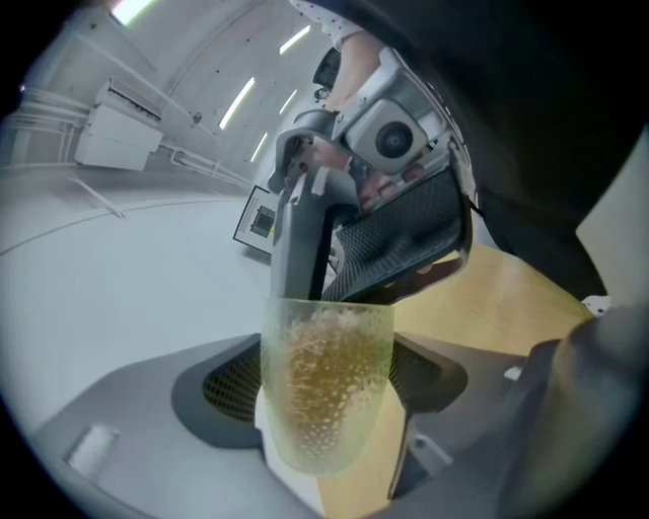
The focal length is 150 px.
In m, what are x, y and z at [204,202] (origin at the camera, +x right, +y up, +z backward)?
(-1.809, 0.868, -1.896)

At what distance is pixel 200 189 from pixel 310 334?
3.935 metres

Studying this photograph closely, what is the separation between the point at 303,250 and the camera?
0.334 feet

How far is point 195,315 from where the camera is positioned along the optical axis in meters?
0.467

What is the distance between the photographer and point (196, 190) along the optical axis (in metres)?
2.332

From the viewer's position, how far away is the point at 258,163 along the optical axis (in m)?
4.888

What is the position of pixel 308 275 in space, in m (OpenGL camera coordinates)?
(-0.010, -0.011, -0.101)

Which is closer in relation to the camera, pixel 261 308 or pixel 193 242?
pixel 261 308

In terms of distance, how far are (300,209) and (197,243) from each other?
1188 millimetres

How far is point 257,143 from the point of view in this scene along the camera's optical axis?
178.11 inches

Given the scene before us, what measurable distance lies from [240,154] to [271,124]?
179.7 centimetres

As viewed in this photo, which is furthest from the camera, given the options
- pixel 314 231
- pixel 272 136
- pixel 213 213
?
pixel 272 136

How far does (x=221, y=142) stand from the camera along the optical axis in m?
3.072

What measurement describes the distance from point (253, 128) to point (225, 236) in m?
5.309

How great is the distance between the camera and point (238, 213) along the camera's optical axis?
2.383 meters

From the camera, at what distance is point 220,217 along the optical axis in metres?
1.674

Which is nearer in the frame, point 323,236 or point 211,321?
point 323,236
